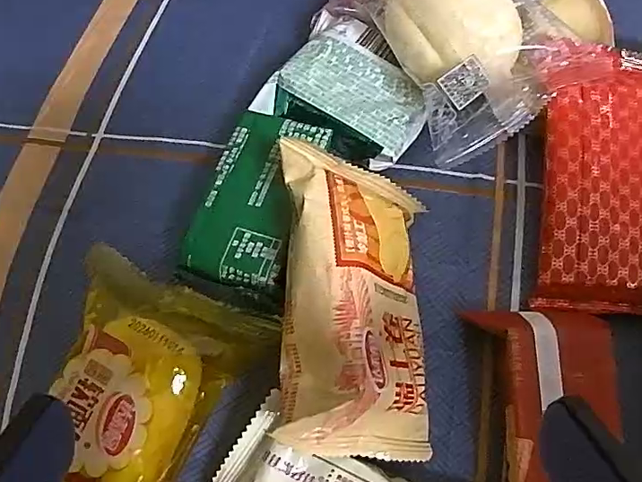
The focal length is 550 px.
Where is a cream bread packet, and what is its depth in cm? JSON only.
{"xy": [356, 327], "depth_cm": 16.8}
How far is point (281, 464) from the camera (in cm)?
17.2
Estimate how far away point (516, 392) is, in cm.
16.9
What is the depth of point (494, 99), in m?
0.20
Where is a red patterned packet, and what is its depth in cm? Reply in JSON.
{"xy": [602, 183], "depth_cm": 20.1}
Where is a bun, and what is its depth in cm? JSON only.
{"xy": [455, 21], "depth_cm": 20.0}
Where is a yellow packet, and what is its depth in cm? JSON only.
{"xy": [127, 425], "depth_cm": 17.2}
